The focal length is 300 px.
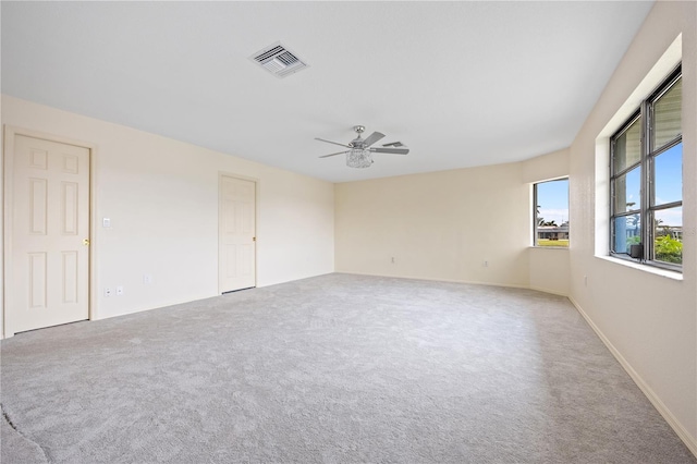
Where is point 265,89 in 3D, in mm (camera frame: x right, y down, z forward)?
(-794, -1355, 2832)

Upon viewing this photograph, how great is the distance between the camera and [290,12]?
6.05 feet

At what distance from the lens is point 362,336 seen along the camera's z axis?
3033 mm

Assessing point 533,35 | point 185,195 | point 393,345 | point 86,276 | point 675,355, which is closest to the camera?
point 675,355

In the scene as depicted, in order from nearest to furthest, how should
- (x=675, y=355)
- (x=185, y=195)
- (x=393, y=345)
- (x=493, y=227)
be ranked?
(x=675, y=355) < (x=393, y=345) < (x=185, y=195) < (x=493, y=227)

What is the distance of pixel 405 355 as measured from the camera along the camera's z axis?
2.54m

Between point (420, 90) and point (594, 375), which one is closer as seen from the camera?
point (594, 375)

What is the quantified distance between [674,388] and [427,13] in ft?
8.40

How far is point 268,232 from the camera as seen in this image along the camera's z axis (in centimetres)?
605

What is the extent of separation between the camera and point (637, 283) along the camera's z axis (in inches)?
83.8

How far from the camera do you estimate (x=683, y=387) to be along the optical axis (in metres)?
1.52

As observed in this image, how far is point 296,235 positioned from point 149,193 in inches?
125

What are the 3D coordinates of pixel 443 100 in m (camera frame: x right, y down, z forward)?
(0.98, -1.35, 3.06)

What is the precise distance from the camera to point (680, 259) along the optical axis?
1917 millimetres

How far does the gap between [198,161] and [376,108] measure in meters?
3.10

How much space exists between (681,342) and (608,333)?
1374mm

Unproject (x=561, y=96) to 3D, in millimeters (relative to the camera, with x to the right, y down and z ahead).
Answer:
(2131, -1357, 2973)

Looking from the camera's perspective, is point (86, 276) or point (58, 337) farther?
point (86, 276)

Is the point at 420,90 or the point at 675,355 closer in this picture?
the point at 675,355

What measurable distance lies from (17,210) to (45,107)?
1151 millimetres

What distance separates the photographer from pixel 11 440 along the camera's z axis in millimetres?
1483

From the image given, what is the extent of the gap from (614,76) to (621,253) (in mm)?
1656

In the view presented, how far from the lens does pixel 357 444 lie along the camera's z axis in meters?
1.47
